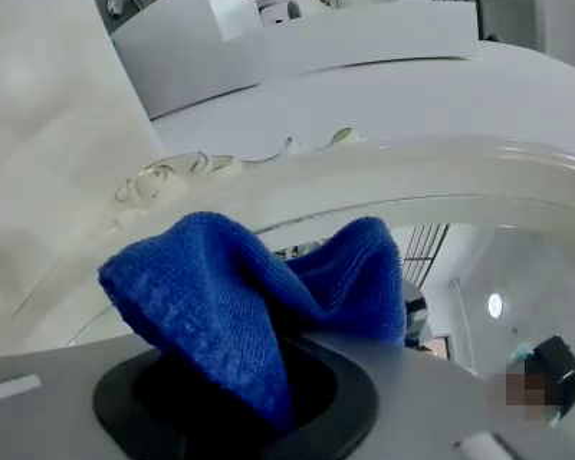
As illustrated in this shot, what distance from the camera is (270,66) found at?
0.849 meters

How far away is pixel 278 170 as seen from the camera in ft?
0.554

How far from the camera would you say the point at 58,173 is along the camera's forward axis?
177 millimetres

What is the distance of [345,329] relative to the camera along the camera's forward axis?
92mm

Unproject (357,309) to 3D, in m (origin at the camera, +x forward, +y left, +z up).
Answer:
(0.091, -0.030, -0.033)

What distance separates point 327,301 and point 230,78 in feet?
3.756

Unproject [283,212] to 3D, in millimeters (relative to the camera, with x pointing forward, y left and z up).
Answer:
(161, 2, 13)

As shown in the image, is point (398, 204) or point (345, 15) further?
point (345, 15)

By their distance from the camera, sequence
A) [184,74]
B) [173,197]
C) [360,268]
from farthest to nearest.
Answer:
[184,74] > [173,197] > [360,268]

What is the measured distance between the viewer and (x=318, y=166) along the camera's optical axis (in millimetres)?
164

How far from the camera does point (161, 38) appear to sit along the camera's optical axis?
0.732 meters

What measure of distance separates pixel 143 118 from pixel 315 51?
2.771 feet

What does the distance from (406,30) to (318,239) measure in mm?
1088

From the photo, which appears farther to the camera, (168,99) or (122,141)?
(168,99)

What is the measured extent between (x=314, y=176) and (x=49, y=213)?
30.5 centimetres

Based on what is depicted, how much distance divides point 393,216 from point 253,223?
11.3 cm

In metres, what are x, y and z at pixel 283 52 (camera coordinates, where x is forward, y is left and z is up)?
(0.803, -0.018, 0.796)

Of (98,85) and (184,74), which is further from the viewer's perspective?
(184,74)

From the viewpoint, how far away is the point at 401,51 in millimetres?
740

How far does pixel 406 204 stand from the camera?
0.169 meters

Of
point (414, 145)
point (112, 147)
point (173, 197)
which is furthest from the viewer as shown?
point (112, 147)

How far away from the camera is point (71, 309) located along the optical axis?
0.116m

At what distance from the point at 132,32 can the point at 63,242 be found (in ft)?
4.276
